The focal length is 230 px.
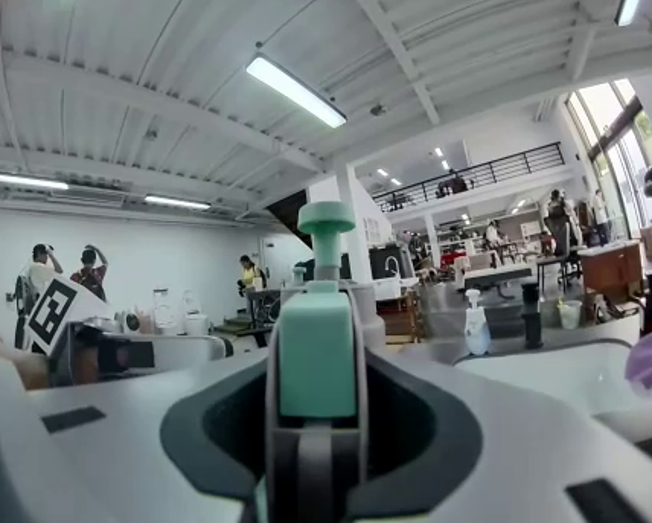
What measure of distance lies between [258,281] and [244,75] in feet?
11.376

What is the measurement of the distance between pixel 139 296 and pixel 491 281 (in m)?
5.603

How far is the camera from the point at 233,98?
193.8 centimetres

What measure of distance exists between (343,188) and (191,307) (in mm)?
3946

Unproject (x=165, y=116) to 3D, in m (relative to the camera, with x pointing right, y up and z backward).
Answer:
(-1.646, 1.431, -1.766)

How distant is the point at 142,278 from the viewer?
3.831 m

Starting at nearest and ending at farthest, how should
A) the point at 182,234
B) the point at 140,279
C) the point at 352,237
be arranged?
the point at 352,237 → the point at 140,279 → the point at 182,234

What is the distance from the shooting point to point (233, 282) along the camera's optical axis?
5.065 metres

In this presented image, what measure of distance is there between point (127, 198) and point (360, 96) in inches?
177.93

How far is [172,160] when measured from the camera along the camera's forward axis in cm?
284.4

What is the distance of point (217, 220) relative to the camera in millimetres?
4678

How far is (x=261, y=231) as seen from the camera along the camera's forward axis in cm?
533.8

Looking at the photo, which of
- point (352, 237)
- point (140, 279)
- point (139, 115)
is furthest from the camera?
point (140, 279)

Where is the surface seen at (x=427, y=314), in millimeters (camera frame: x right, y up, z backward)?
(1358, -737, -2973)

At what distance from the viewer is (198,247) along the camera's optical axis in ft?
15.164

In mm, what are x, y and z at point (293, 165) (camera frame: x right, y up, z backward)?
(-559, 1629, -3674)

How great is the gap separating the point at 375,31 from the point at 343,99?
3.005ft

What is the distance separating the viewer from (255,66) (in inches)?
51.39

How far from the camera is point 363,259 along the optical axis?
333.6cm

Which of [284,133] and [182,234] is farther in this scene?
[182,234]

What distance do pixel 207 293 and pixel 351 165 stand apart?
3.970 m

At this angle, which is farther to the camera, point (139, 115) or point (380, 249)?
point (380, 249)
